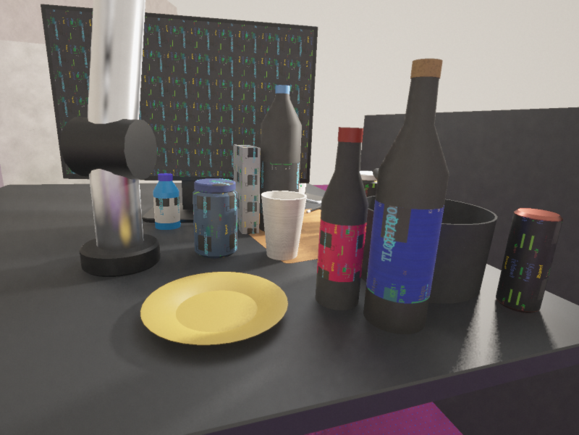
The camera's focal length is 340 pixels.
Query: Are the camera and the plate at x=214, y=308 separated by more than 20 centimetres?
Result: Yep.
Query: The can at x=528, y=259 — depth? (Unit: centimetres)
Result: Looks like 43.8 centimetres.
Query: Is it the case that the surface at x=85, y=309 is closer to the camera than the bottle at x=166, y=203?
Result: Yep.
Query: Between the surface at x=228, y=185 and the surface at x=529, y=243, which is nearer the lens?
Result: Looks like the surface at x=529, y=243.
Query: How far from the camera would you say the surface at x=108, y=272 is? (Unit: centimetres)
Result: 50.7 centimetres from the camera.
